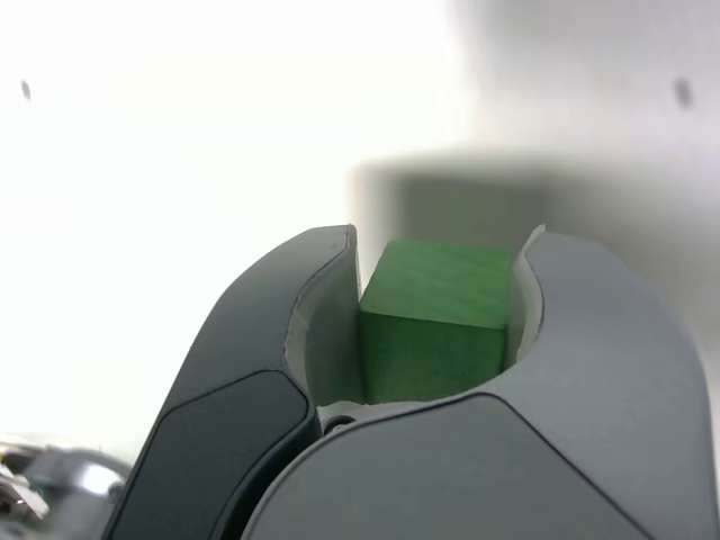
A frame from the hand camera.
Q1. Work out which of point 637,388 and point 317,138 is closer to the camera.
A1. point 637,388

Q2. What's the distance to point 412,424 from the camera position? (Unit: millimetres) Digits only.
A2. 61

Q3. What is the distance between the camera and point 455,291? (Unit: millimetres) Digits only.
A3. 121

